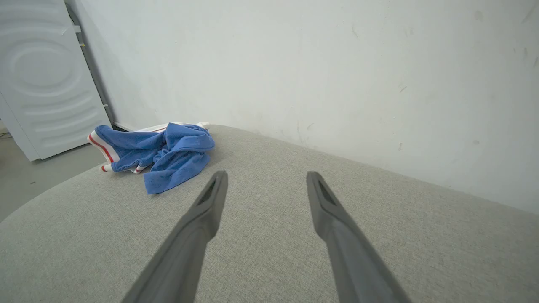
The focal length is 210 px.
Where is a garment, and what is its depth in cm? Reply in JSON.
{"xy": [174, 150], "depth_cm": 33.8}
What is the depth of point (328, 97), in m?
0.522
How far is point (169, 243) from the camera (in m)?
0.069
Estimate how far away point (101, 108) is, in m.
1.362
